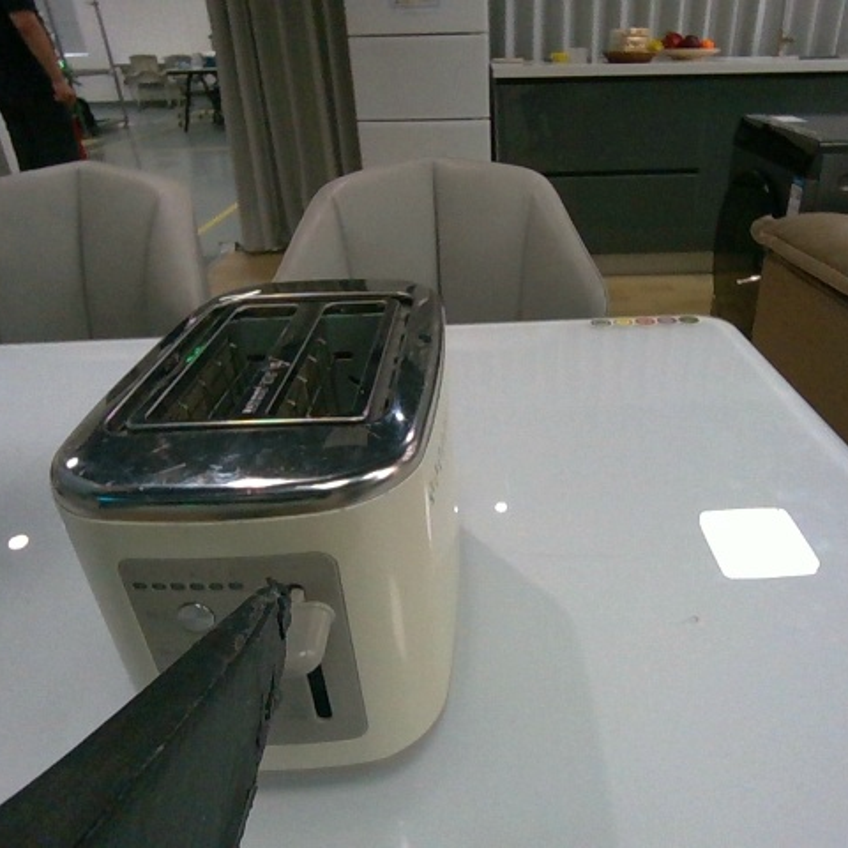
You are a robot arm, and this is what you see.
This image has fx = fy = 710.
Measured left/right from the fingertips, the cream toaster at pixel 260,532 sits 0.09 m left.
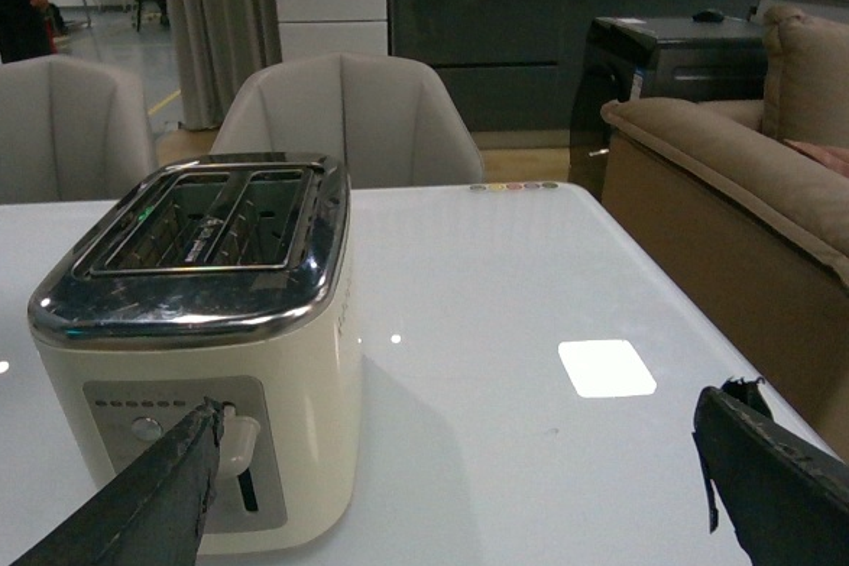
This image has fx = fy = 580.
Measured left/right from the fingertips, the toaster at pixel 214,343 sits 0.09 m left.
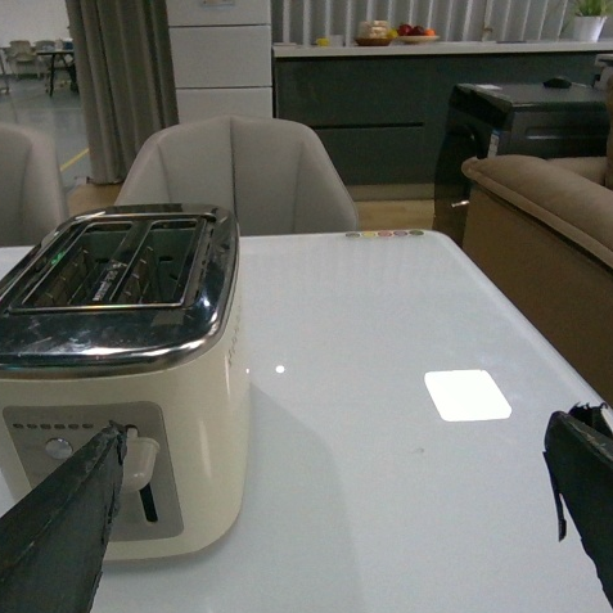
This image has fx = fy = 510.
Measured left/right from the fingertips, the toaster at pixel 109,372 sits 0.09 m left.
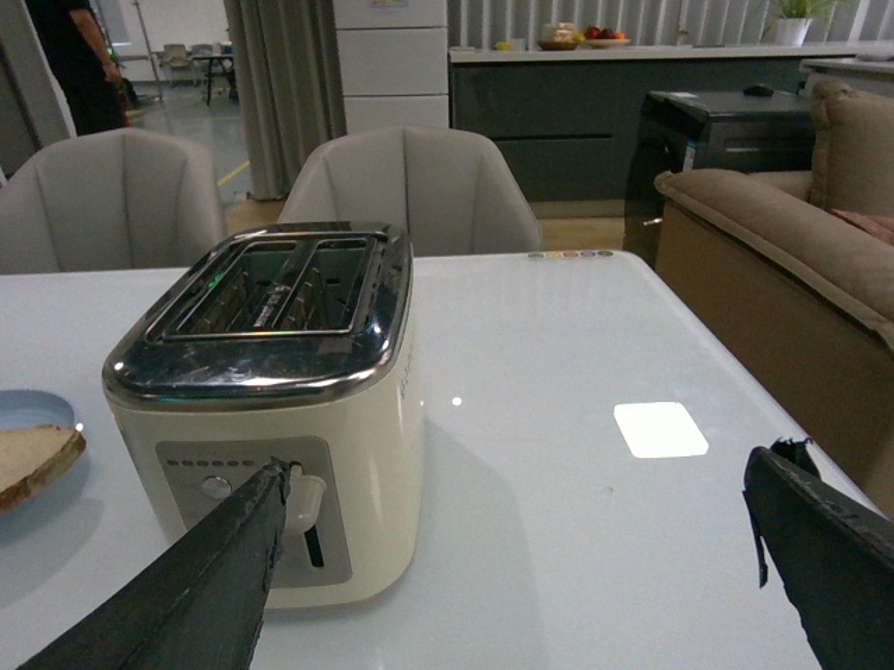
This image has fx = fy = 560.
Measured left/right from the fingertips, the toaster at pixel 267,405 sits 0.09 m left.
